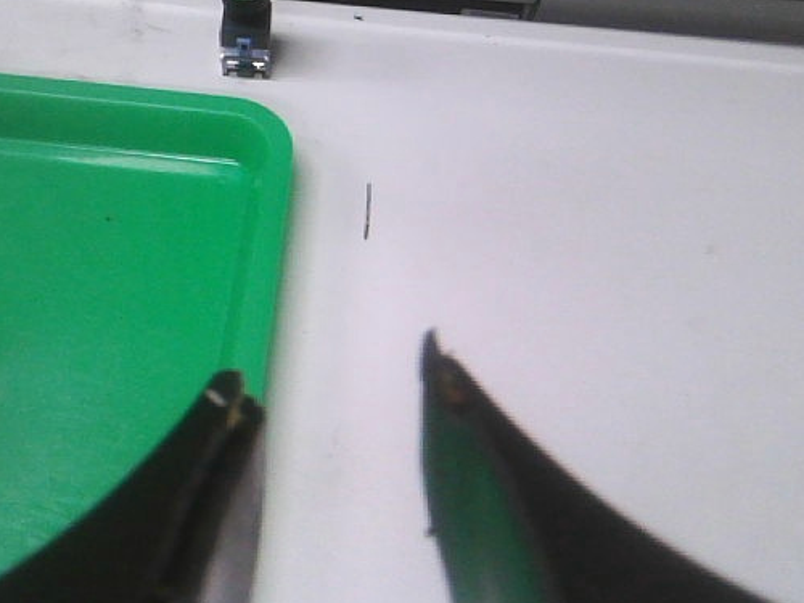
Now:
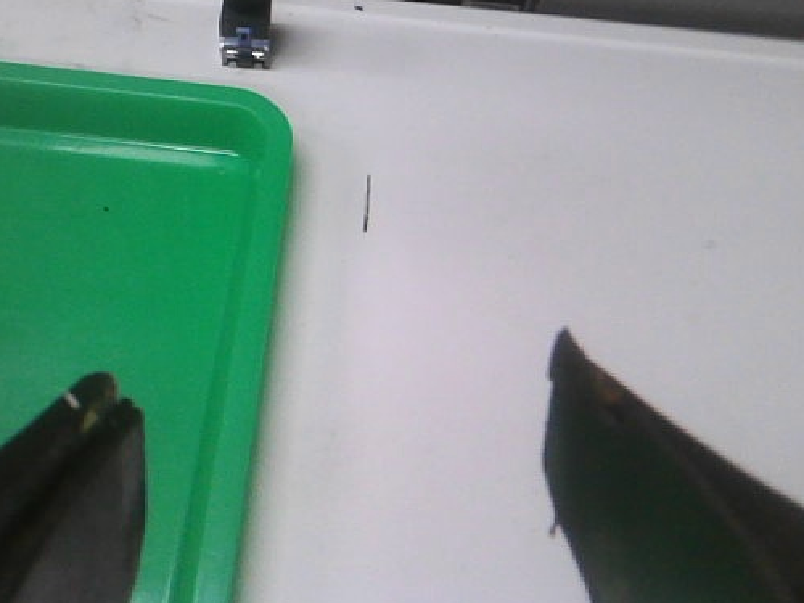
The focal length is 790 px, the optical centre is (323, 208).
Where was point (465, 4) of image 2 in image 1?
[464, 12]
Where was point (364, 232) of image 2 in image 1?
[364, 239]
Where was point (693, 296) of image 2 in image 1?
[694, 302]
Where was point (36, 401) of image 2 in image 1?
[42, 410]
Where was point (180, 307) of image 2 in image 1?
[182, 316]
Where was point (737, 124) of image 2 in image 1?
[735, 130]
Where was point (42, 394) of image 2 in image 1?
[46, 403]
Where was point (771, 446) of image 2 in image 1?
[773, 451]
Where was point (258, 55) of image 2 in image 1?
[258, 65]
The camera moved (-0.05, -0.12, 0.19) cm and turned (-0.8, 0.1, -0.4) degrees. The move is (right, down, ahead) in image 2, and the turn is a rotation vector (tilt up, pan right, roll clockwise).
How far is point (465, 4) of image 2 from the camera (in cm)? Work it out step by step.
Same point in image 1: (464, 12)
Lens distortion: small
With the camera's turn undone = (464, 12) rotated by (0.8, -0.1, 0.4) degrees = (464, 1)
Shift in y = 1 - 4 = -3 px, too small to triangulate
Depth ~ 53.6 cm
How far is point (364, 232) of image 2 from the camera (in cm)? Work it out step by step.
Same point in image 1: (364, 239)
Lens distortion: small
With the camera's turn undone = (364, 239) rotated by (0.8, -0.1, 0.4) degrees = (362, 228)
Shift in y = 228 - 232 = -4 px, too small to triangulate
Depth ~ 42.1 cm
